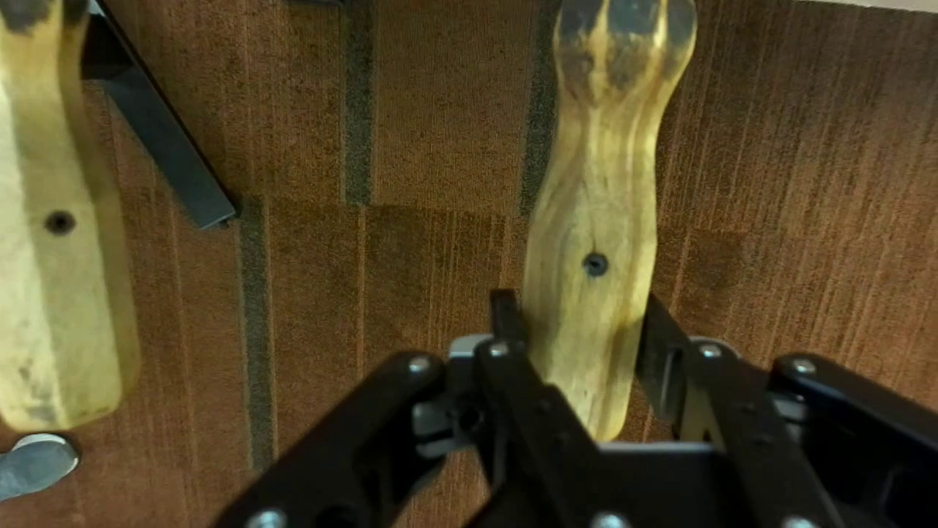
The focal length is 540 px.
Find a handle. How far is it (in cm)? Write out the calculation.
Position in the image: (601, 184)
Edges: (536, 200), (656, 222)
Size in the image = √((656 - 536)² + (222 - 200)²) = 122 px
Real size ≈ 3.1 cm
Distance from the camera = focal length · real size / size in the image = 540 · 3.1 / 122 = 13.7 cm
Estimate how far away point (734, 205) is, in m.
1.018
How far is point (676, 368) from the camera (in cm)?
13.2
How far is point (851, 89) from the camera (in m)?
0.954
